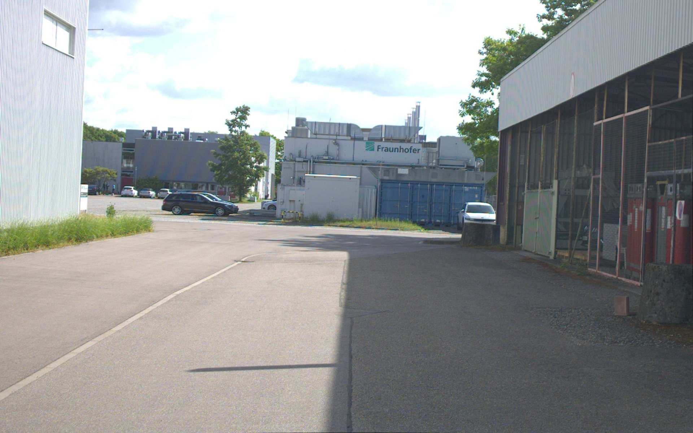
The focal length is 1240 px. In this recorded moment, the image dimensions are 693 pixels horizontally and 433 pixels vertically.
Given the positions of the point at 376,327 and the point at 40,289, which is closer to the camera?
the point at 376,327

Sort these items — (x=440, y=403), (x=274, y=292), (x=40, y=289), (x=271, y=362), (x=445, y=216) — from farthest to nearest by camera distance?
(x=445, y=216) > (x=274, y=292) > (x=40, y=289) > (x=271, y=362) > (x=440, y=403)

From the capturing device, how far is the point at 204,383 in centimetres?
1034

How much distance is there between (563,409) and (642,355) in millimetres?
3778

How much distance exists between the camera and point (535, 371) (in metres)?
11.3

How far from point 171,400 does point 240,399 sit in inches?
20.6

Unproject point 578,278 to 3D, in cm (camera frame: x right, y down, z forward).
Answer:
(472, 132, 2490)

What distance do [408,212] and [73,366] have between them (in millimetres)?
59859

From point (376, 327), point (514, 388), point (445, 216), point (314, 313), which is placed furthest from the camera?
point (445, 216)

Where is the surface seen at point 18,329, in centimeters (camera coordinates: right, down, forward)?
(-358, 128, 1358)

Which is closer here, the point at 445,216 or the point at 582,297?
the point at 582,297

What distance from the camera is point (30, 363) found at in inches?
447

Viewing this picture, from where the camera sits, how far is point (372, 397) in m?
9.74

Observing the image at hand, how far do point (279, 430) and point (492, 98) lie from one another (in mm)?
45045

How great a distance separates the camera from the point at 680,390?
10276 mm

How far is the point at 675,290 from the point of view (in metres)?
15.4

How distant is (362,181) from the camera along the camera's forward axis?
70.1 meters

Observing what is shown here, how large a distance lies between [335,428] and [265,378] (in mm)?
2205

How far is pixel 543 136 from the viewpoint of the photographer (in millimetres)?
42183

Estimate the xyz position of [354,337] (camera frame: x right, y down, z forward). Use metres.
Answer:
(0.12, 1.38, 13.72)

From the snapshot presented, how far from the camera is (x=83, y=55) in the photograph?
40609 mm

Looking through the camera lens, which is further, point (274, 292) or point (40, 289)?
point (274, 292)

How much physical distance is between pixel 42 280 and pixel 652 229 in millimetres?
10613
